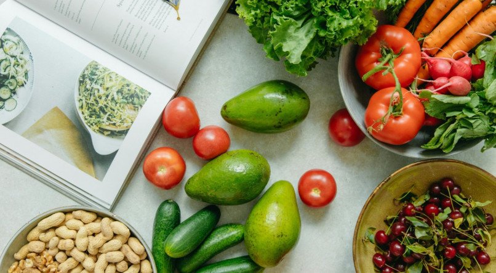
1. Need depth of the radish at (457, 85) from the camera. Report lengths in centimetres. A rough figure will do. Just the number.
77
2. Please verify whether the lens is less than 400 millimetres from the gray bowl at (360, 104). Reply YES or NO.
NO
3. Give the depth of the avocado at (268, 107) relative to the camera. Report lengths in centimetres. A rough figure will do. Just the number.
83
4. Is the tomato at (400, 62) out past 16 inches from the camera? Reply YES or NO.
YES
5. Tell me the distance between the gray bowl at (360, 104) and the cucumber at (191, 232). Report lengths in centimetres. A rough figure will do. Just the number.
27
